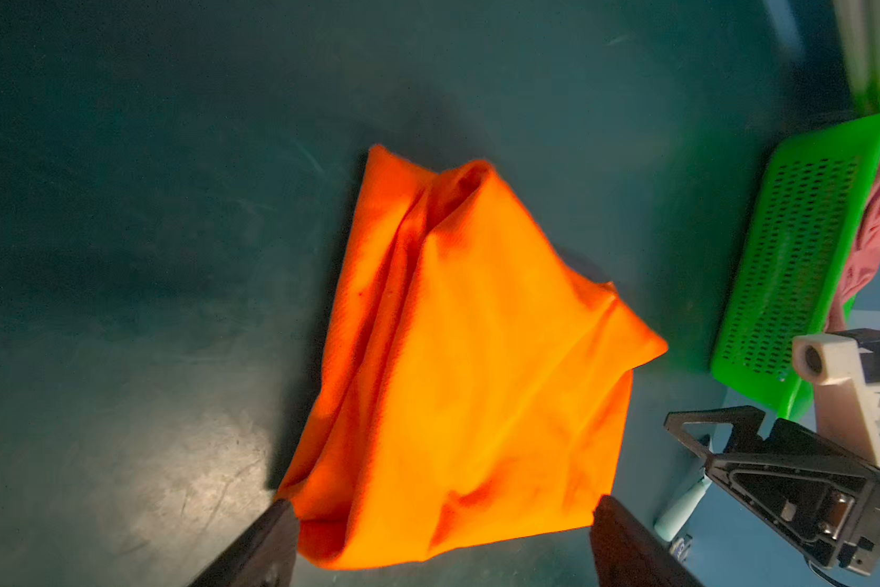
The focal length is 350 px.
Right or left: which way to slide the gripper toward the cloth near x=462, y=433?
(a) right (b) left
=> a
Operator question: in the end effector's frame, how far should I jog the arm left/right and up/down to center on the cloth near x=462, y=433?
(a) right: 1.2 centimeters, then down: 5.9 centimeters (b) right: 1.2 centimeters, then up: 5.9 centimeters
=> a
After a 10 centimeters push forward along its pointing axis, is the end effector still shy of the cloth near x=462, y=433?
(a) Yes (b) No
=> b
